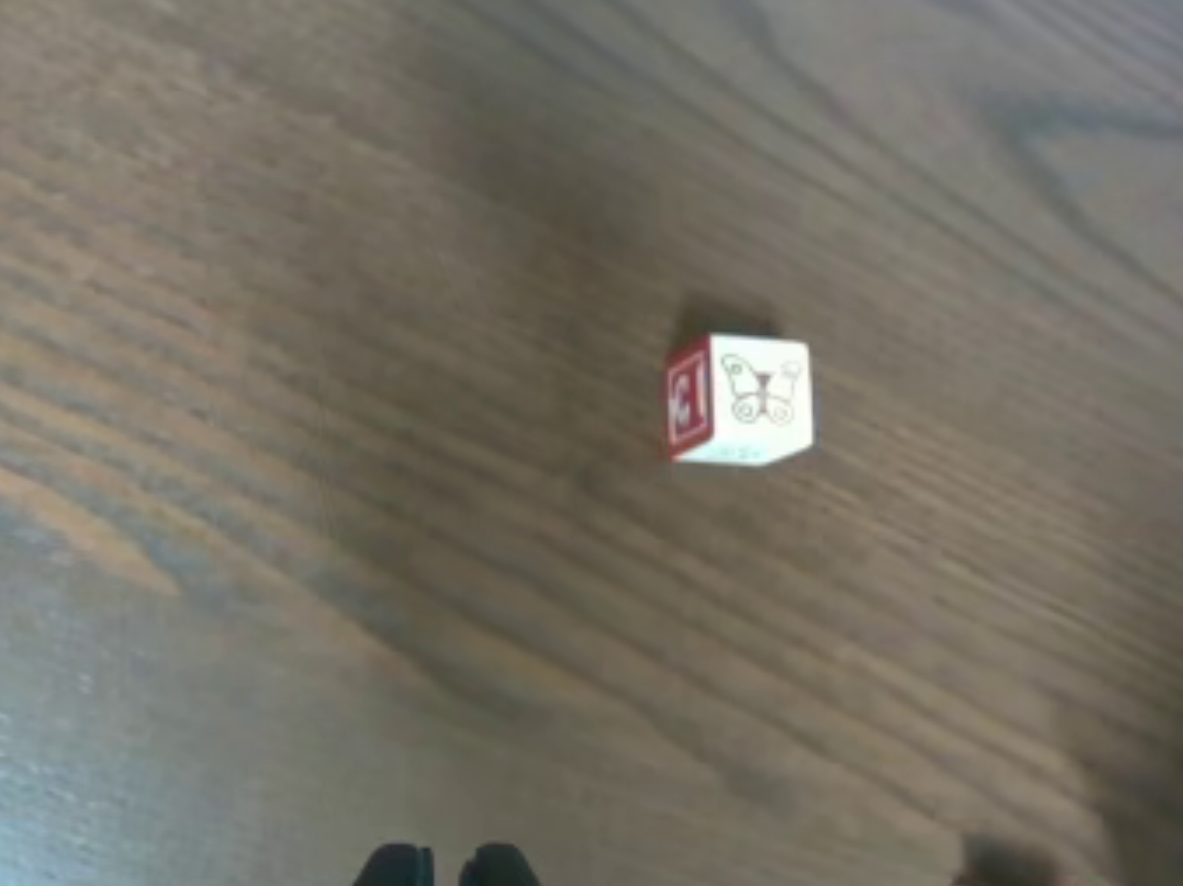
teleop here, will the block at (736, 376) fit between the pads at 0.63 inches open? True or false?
false
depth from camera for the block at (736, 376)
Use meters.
0.310
